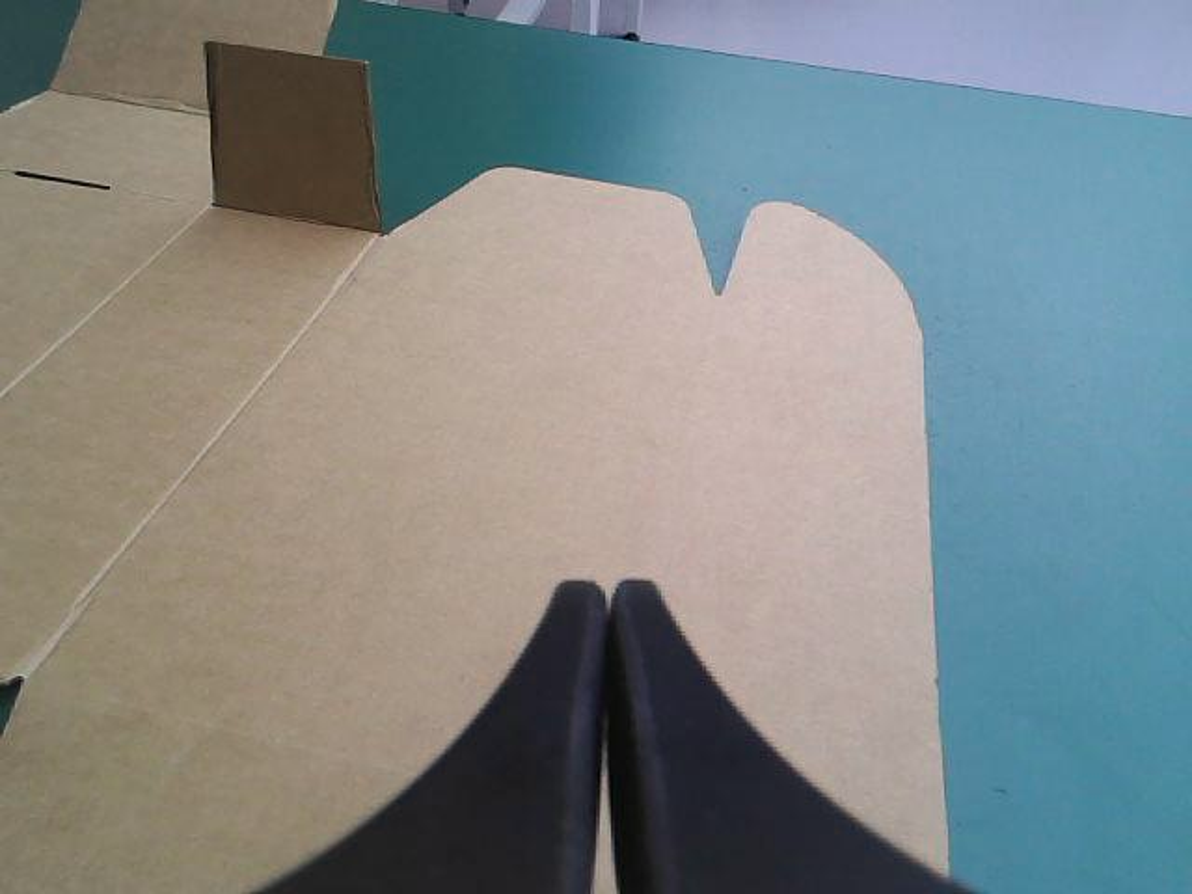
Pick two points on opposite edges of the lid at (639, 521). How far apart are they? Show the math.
Actual size ~ 29.6 cm
Edge pixels: (139, 539), (928, 512)
Size in the image = sqrt((928 - 139)**2 + (539 - 512)**2) = 789 px
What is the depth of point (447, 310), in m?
0.45
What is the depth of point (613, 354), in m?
0.43
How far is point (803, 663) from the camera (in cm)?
30.8
